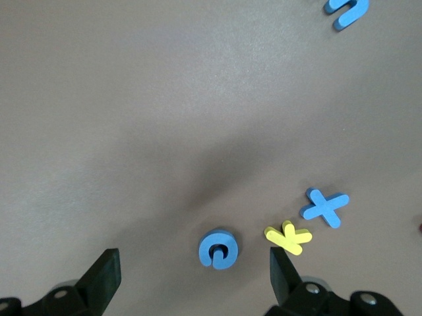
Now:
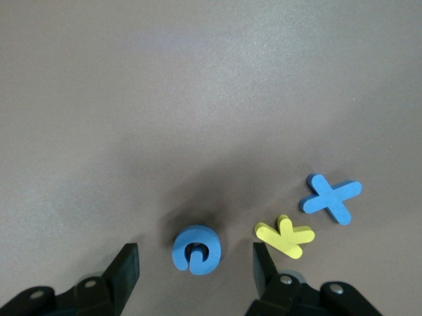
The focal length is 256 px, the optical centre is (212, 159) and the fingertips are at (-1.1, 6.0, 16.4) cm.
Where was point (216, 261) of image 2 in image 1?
[234, 257]
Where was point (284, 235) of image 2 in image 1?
[288, 236]
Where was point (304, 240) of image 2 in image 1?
[304, 240]
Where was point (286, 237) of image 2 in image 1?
[289, 238]
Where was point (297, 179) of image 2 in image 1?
[297, 192]
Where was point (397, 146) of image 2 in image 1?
[376, 166]
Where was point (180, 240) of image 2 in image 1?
[206, 242]
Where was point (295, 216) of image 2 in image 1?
[296, 222]
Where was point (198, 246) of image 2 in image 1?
[219, 246]
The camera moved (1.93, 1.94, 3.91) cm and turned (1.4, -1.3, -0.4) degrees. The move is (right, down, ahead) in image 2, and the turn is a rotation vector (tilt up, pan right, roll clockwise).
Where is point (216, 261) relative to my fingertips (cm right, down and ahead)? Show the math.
Match in image 1: (234, 257)
Lens distortion: small
Corrected for the turn = (234, 257) rotated by (-1.4, 1.3, 0.4) degrees = (239, 265)
Disparity in x = 239 - 216 = 23 px
Pixels from centre = 239 - 212 = 27 px
Depth = (focal length × move right - pixels from centre × move ahead) / disparity = (256 × 1.93 - 27 × 3.91) / 23 = (494.08 - 105.57) / 23 = 388.51 / 23 = 16.9 cm
Right of the camera = (x - centre x) × depth / focal length = (216 - 212) × 16.9 / 256 = 0.3 cm
Down from the camera = (y - centre y) × depth / focal length = (261 - 159) × 16.9 / 256 = 6.7 cm
Offset = (right, down, depth) - fingertips = (0.3, 6.7, 16.9) - (-1.1, 6.0, 16.4) = (1.4, 0.7, 0.5) cm
Would closing now pinch that exact spot? yes
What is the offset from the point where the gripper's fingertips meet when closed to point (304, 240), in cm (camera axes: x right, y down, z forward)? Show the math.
Match in image 1: (304, 240)
Lens distortion: small
Corrected for the turn = (304, 240) rotated by (-1.4, 1.3, 0.4) degrees = (311, 248)
Disparity in y = 248 - 240 = 8 px, too small to triangulate
Depth by eye ≈ 16.2 cm
Right of the camera = (x - centre x) × depth / focal length = (304 - 212) × 16.2 / 256 = 5.8 cm
Down from the camera = (y - centre y) × depth / focal length = (240 - 159) × 16.2 / 256 = 5.1 cm
Offset = (right, down, depth) - fingertips = (5.8, 5.1, 16.2) - (-1.1, 6.0, 16.4) = (6.9, -0.9, -0.2) cm
Would closing now pinch that exact spot? no
